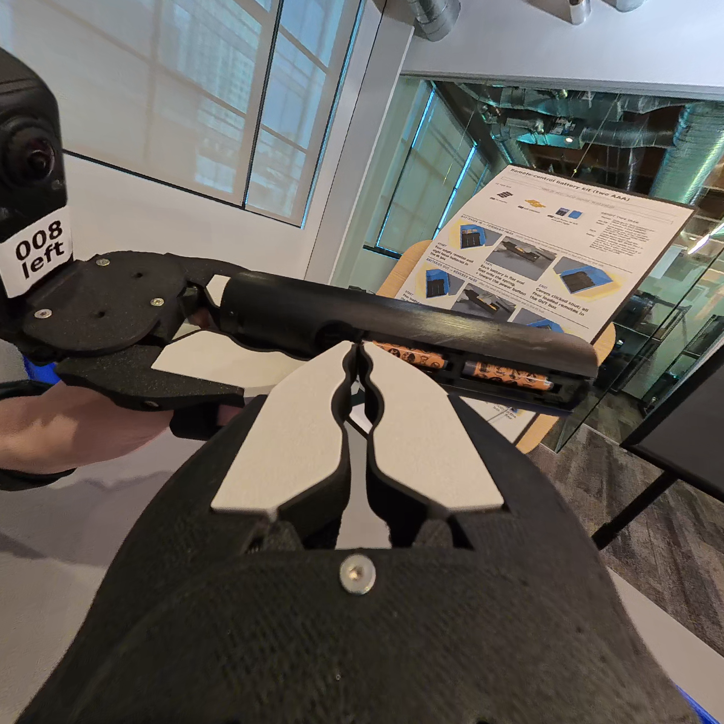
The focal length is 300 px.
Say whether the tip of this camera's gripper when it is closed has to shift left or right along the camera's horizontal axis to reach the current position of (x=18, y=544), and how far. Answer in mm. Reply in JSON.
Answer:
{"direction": "left", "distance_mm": 283}

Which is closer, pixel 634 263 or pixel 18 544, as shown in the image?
pixel 18 544

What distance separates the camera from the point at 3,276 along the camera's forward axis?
0.117m

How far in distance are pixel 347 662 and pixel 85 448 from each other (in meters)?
0.192

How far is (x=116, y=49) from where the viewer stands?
1.890m

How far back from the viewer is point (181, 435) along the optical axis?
0.152 m

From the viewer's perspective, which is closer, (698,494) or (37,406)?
(37,406)

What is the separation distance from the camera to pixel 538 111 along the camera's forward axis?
10.114ft

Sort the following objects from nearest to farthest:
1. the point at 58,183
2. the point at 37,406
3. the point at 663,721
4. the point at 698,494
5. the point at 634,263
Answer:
1. the point at 663,721
2. the point at 58,183
3. the point at 37,406
4. the point at 634,263
5. the point at 698,494

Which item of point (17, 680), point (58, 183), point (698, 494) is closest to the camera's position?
point (58, 183)

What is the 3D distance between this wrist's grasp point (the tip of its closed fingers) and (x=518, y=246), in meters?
0.438

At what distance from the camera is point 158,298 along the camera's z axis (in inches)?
5.86

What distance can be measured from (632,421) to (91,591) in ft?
18.568

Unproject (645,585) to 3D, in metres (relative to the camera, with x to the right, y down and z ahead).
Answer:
(1.416, 1.120, 1.520)

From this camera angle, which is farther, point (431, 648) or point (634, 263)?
point (634, 263)

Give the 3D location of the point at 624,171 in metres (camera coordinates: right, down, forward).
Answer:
(3.399, -2.471, 3.937)

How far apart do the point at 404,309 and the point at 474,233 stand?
0.440m

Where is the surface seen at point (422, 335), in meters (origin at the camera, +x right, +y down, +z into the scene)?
(0.027, -0.012, 0.137)

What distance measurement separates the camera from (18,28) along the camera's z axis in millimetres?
1623

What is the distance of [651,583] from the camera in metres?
1.554

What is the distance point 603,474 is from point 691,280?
3.209 metres

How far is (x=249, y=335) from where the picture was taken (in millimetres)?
149

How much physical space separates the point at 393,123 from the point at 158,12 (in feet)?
6.723

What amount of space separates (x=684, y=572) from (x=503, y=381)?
2.676 m

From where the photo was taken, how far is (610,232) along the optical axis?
17.10 inches

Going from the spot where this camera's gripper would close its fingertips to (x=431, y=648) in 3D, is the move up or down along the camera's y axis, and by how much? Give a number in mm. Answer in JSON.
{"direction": "down", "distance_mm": 46}

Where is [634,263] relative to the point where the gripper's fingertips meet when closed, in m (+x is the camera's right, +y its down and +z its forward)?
(0.363, -0.124, 0.258)
